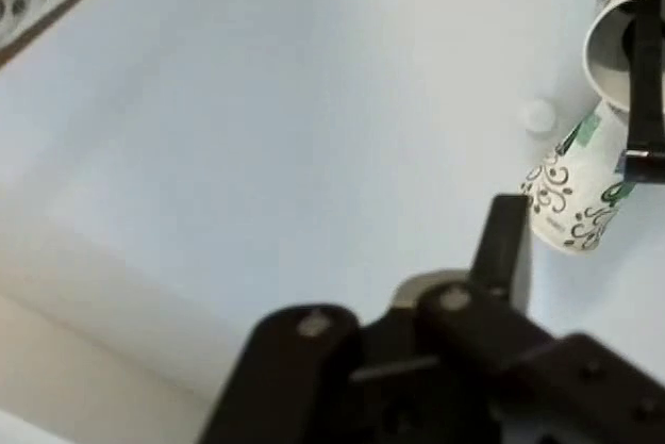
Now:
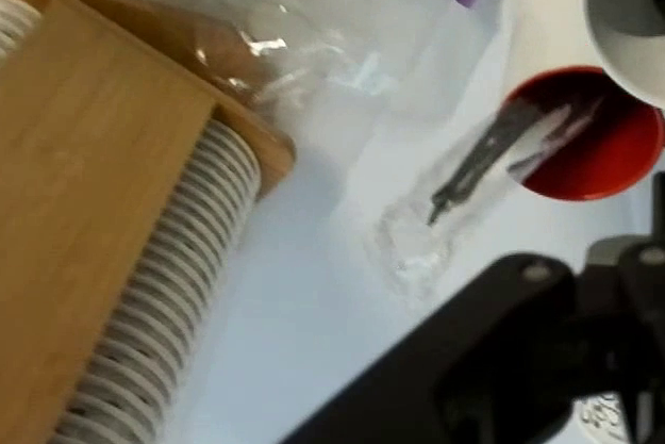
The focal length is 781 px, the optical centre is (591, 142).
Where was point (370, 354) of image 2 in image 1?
[315, 103]
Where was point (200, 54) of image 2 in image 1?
out of view
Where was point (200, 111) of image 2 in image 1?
out of view
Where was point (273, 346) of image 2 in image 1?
[213, 65]
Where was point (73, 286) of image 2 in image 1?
out of view
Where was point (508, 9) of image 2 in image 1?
out of view
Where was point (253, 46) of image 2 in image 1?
out of view
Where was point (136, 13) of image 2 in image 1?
out of view
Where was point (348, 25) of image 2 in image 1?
out of view
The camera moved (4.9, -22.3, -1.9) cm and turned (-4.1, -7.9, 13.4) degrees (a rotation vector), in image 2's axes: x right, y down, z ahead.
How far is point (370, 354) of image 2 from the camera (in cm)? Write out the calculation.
In image 1: (315, 103)
Lens distortion: small
Without the rotation = (315, 103) rotated by (4.1, 7.9, -13.4) degrees = (422, 100)
Shift in y = 100 − 354 = -254 px
Pixels from centre = 100 − 142 = -42 px
Depth = (focal length × move down − pixels from centre × move ahead) ÷ shift = (781 × (-22.3) − (-42) × (-1.9)) ÷ (-254) = (-17416.3 − 79.8) ÷ (-254) = -17496.1 ÷ (-254) = 68.9 cm
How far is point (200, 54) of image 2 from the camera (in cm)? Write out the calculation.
In image 1: out of view, so can't triangulate
Depth ≈ 46.0 cm
